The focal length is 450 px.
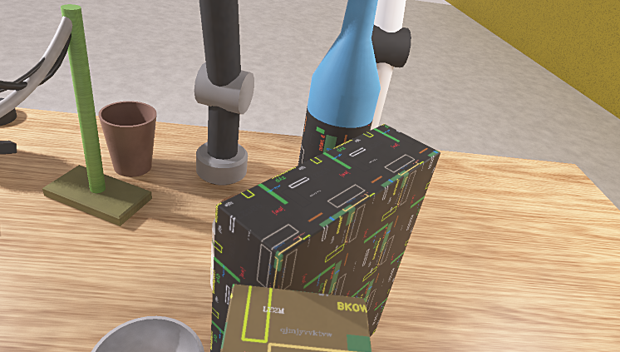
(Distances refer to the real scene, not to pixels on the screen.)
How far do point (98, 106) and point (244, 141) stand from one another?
1.623 metres

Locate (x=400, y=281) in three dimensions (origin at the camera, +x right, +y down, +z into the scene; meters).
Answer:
(0.103, 0.120, 0.520)

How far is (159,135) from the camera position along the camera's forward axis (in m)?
0.698

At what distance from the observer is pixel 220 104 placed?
55.5 centimetres

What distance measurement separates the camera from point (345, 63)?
45.9 cm

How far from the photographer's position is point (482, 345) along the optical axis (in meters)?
0.464

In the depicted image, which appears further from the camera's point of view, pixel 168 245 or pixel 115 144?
pixel 115 144

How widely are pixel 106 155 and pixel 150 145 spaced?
8.9 cm

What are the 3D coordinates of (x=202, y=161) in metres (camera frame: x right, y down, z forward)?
(-0.144, -0.020, 0.602)

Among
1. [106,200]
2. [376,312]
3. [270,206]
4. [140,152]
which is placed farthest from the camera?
[140,152]

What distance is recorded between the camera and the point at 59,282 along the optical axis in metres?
0.448

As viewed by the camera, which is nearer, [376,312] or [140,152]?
[376,312]

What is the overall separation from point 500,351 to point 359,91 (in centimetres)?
29.9

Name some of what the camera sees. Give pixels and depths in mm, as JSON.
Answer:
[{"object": "cup", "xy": [129, 139], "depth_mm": 561}, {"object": "box", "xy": [324, 225], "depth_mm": 248}]

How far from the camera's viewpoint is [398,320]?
47.4 centimetres

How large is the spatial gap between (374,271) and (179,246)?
254 mm

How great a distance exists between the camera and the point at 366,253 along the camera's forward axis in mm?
321

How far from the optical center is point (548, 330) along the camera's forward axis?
0.494 meters
